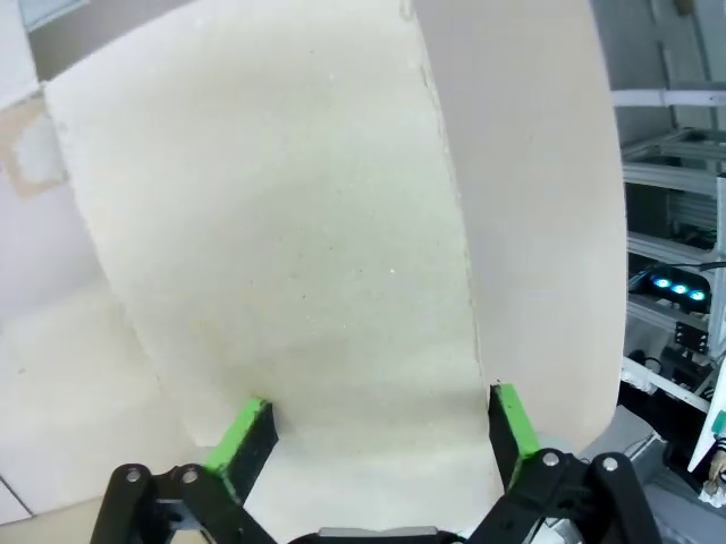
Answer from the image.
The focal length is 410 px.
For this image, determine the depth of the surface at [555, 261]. 34 cm
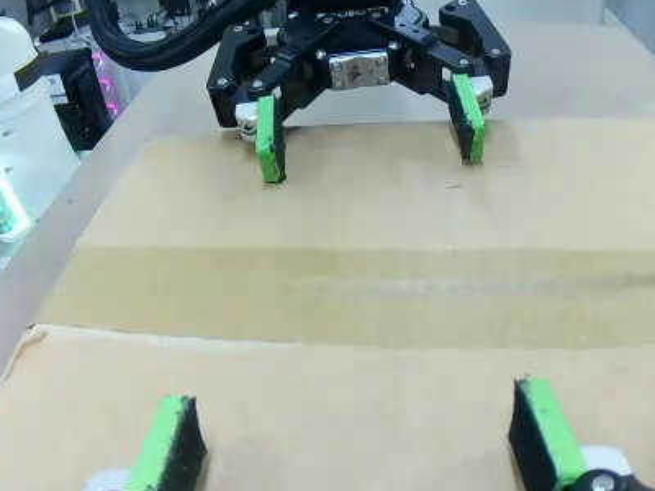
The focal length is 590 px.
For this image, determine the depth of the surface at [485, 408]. 17 cm
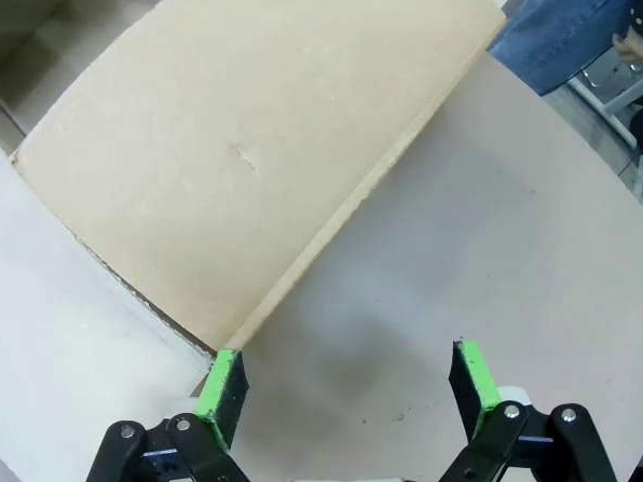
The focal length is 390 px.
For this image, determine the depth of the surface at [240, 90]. 15 cm
